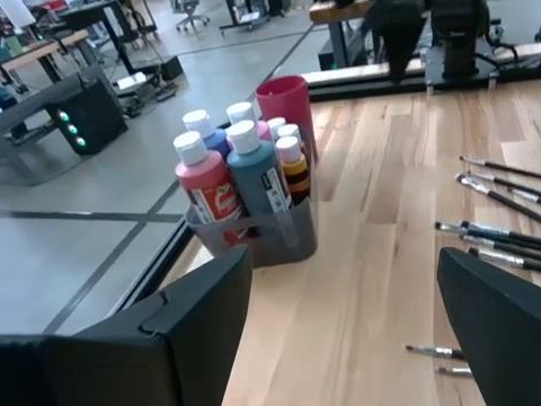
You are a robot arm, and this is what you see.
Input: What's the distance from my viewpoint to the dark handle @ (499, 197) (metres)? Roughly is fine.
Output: 0.43 metres
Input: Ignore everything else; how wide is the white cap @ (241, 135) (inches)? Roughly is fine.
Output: 1 inch
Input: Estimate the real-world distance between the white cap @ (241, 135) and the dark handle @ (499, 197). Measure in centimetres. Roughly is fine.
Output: 30 centimetres
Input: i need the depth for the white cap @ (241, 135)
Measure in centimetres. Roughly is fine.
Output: 34 centimetres
